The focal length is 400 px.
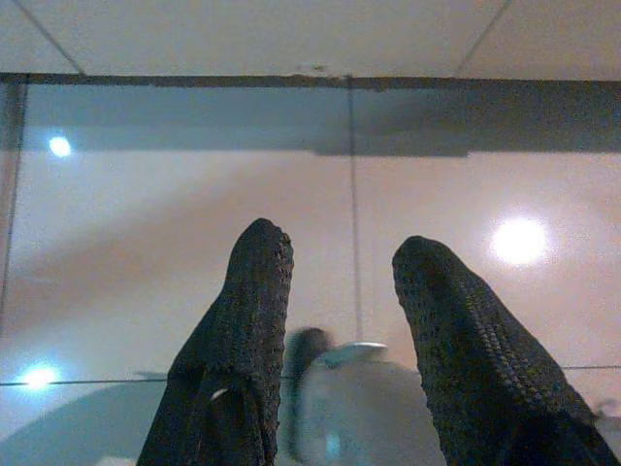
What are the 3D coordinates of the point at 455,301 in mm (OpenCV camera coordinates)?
(27, 13, 73)

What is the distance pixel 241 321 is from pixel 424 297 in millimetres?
40

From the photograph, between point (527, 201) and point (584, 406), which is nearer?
point (584, 406)

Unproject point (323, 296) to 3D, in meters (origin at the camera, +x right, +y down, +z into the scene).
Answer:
(0.020, 0.104, 0.624)

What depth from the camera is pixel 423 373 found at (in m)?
0.083

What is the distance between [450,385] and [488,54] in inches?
23.78

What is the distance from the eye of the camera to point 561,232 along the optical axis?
0.662m

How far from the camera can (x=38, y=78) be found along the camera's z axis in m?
0.661

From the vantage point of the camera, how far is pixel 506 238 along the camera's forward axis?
66.4 cm

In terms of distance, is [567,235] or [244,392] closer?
[244,392]

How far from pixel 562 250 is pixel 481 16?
0.414 meters

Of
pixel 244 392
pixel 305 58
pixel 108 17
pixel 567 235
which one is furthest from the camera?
pixel 567 235

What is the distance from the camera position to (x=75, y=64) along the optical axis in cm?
56.8

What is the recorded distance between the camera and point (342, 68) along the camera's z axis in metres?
0.582

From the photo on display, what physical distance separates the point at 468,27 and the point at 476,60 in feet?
0.281

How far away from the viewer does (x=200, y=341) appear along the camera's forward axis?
64 millimetres

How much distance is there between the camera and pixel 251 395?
61mm

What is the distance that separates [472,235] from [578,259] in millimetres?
190

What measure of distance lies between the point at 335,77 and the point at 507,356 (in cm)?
59.8

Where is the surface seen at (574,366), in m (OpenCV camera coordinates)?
(0.432, 0.221, 0.625)

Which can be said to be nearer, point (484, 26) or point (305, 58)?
point (484, 26)

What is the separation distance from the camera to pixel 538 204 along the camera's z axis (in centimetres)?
66.9

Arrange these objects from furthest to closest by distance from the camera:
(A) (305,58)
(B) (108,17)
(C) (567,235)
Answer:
(C) (567,235) → (A) (305,58) → (B) (108,17)
